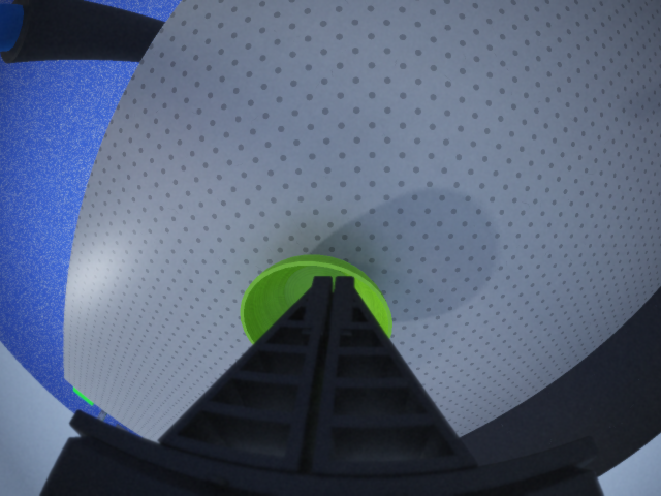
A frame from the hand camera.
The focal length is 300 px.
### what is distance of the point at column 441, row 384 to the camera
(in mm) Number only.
319

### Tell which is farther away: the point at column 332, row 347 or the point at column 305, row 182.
point at column 305, row 182

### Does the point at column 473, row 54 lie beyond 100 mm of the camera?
Yep.

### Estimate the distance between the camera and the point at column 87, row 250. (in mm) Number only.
271

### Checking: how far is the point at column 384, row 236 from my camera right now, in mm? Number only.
236

